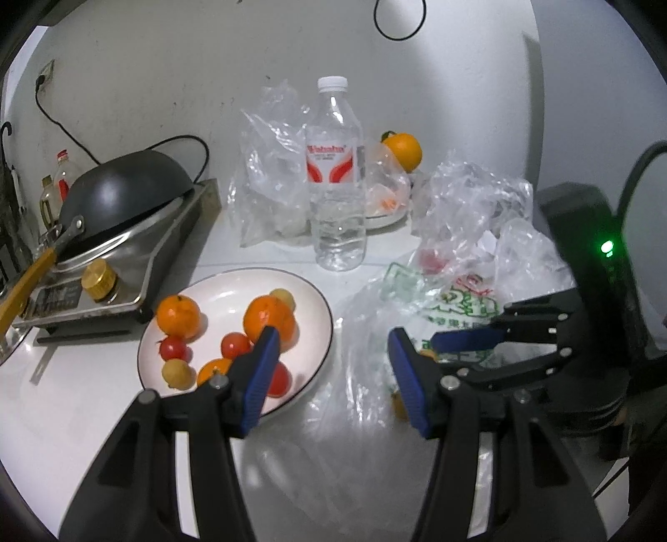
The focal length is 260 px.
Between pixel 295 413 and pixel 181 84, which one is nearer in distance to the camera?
pixel 295 413

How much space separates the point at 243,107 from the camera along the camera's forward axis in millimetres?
464

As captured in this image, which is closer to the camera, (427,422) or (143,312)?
(427,422)

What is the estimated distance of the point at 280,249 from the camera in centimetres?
36.9

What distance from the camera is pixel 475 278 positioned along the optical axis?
24.7cm

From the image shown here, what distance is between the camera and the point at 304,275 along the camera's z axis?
31.1 centimetres

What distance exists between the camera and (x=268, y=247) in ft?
1.236

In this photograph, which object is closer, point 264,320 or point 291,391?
point 291,391

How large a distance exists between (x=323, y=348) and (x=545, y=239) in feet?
0.938

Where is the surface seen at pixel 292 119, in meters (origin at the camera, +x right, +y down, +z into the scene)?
(-0.063, -0.245, 0.363)

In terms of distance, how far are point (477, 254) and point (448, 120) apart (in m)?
0.528

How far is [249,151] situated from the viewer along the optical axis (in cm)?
32.7

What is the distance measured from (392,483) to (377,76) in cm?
69.4

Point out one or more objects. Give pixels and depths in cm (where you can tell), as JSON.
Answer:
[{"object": "dark wok", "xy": [125, 196], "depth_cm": 27.5}, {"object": "orange", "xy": [403, 151], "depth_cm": 47.6}, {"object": "white plate", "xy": [309, 300], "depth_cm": 23.2}, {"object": "water bottle", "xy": [336, 175]}, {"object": "printed plastic bag", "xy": [459, 304], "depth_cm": 24.6}]

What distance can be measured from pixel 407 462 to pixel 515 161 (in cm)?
91.4

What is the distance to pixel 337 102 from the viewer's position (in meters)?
0.227

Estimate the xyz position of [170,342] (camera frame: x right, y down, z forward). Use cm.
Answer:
(-13.7, 6.2, 18.1)

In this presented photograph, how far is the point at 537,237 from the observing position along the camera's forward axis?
228 millimetres
